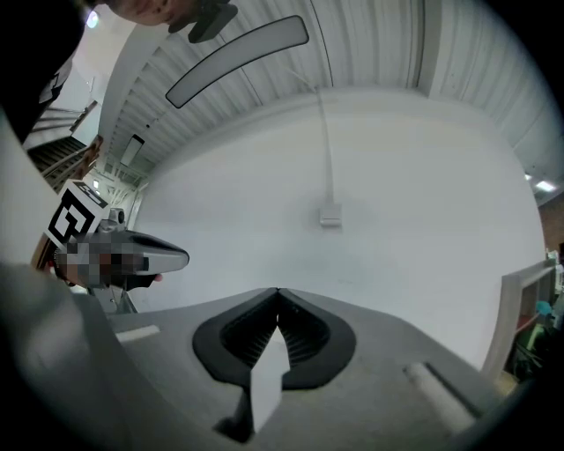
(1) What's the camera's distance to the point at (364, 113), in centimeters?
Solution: Roughly 64.2 cm.
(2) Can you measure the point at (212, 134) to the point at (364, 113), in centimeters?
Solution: Roughly 148.9 cm.
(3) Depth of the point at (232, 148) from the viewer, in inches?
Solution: Roughly 38.9 in.
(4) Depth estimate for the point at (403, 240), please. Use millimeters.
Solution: Roughly 417 mm.
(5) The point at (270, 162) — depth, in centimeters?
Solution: Roughly 77.3 cm.
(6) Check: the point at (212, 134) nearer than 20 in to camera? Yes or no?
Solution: No.
